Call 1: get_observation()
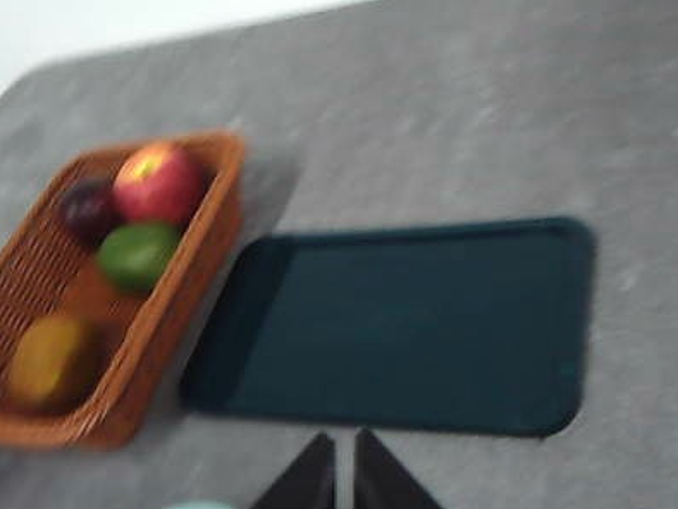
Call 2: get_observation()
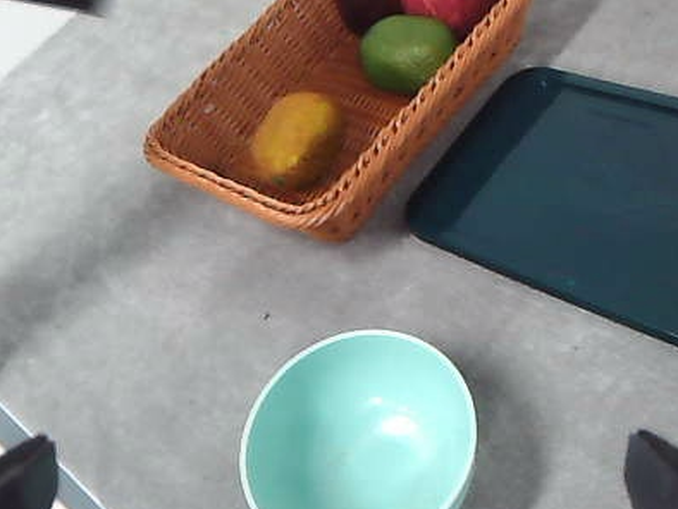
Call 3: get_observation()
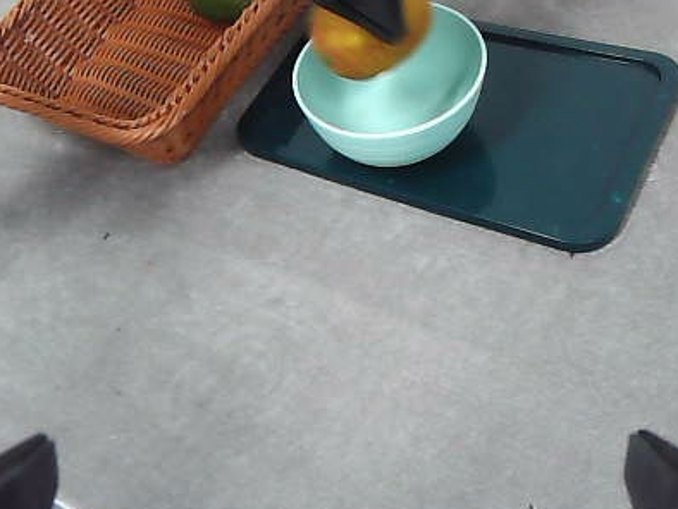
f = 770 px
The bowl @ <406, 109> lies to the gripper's right.
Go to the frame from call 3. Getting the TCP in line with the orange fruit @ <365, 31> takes 1.4 cm right and 4.0 cm up.
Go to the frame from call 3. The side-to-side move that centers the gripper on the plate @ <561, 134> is 13.9 cm right.
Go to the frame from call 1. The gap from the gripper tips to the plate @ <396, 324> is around 38.5 cm.
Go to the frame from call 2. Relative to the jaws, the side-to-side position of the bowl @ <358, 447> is 1.0 cm right.
